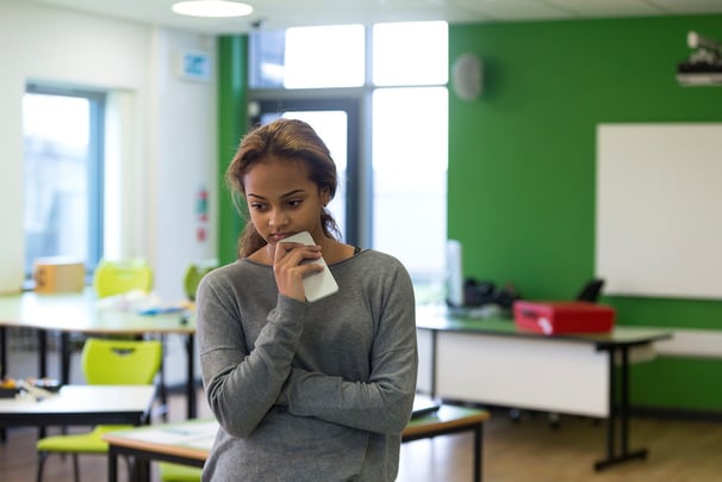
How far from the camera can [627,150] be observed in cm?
782

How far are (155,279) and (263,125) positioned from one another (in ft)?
22.1

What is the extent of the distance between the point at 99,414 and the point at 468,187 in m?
4.94

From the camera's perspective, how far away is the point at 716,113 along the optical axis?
764cm

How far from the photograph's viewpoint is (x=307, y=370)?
1837 mm

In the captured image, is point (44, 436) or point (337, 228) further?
point (44, 436)

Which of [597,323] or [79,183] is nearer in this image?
[597,323]

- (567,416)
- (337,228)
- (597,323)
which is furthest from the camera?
(567,416)

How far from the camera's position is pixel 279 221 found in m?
1.78

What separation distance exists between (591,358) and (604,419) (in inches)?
63.7

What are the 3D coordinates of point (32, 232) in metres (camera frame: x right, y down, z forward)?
(-2.30, -0.06, 7.75)

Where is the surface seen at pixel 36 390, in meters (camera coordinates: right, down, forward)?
(-1.21, 0.56, 4.11)

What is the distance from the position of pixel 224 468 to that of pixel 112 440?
1.52m

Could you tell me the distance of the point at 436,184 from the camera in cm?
868

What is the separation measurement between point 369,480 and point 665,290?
629 cm

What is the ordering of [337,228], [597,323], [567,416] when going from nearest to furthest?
[337,228], [597,323], [567,416]

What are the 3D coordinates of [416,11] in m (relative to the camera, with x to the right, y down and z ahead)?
(0.38, -1.58, 7.62)

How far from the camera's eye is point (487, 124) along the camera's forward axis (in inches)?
323

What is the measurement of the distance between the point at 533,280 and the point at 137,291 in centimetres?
292

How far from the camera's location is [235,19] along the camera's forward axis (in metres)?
7.93

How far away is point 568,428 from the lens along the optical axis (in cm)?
753

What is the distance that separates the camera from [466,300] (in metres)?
7.68

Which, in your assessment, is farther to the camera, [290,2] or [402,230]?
[402,230]
